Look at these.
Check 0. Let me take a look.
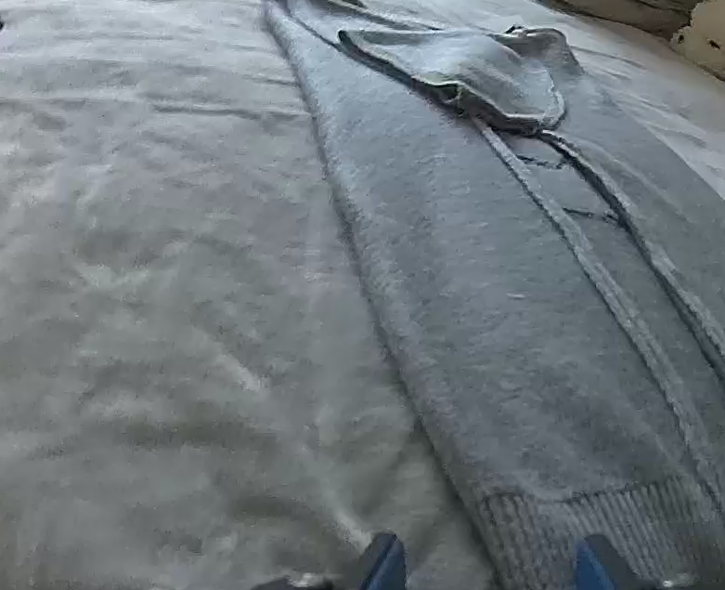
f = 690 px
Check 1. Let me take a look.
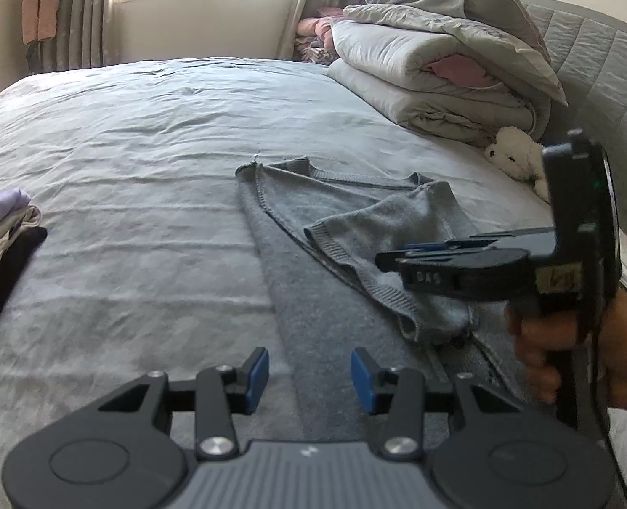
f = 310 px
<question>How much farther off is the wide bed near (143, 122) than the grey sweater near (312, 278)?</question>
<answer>The depth of the wide bed near (143, 122) exceeds that of the grey sweater near (312, 278) by 22.1 centimeters.</answer>
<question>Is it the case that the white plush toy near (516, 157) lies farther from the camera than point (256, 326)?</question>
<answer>yes</answer>
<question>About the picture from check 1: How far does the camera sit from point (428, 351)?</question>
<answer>The z-distance from the camera to point (428, 351) is 19.0 centimeters.</answer>
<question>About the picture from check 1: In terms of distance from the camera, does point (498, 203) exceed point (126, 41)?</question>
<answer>no</answer>
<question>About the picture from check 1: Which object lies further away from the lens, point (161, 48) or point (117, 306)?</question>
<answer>As for point (161, 48) and point (117, 306), the farther away is point (161, 48).</answer>
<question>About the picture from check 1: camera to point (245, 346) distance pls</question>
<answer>Point (245, 346) appears at a camera distance of 18.4 centimeters.</answer>
